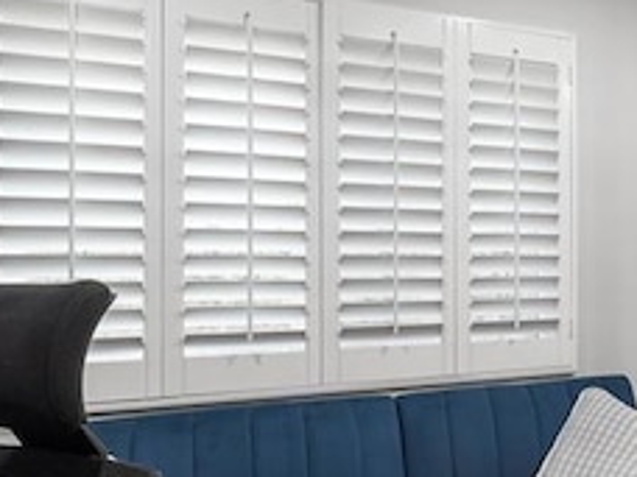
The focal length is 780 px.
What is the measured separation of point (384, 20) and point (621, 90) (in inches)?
41.2

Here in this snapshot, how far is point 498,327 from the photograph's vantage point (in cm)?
285

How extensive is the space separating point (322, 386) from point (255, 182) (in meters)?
0.71

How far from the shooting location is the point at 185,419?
8.20 ft

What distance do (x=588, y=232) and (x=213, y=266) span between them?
56.5 inches

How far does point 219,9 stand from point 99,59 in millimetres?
387

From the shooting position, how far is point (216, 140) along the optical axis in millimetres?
2631

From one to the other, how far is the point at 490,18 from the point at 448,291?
1.05 m

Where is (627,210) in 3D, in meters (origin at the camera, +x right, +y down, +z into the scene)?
(1.28, -0.12, 3.04)

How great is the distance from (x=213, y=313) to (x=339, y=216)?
51cm

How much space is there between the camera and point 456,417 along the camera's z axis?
262cm

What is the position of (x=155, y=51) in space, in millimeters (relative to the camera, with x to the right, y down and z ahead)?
(-455, -565, 2618)

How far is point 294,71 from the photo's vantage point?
2695mm

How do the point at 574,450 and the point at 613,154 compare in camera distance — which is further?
the point at 613,154

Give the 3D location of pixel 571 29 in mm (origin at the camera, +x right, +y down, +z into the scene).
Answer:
(1012, -843, 3003)

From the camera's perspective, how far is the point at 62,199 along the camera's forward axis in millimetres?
2541

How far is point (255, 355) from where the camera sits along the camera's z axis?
8.69ft

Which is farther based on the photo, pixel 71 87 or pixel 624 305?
pixel 624 305

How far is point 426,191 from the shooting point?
109 inches

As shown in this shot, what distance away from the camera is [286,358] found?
2666mm

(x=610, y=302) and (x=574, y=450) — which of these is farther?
(x=610, y=302)
